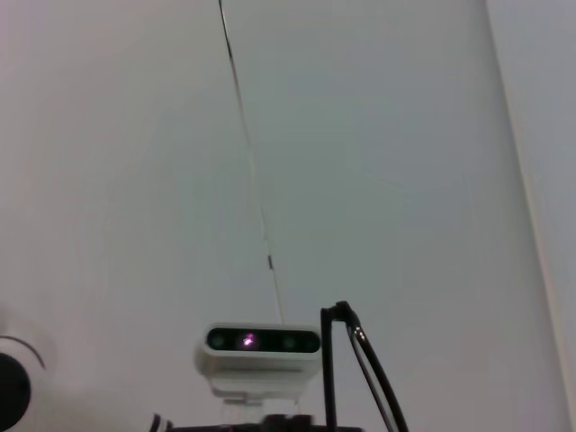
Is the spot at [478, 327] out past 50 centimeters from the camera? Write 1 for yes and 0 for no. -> 1
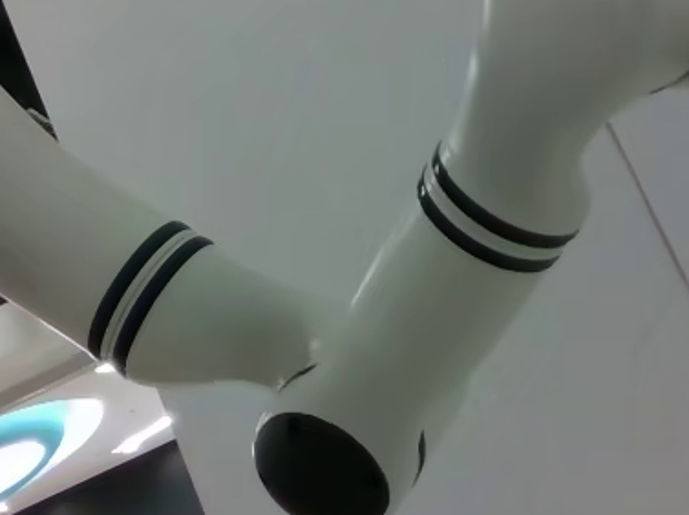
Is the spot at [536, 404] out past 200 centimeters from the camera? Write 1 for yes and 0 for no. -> 0
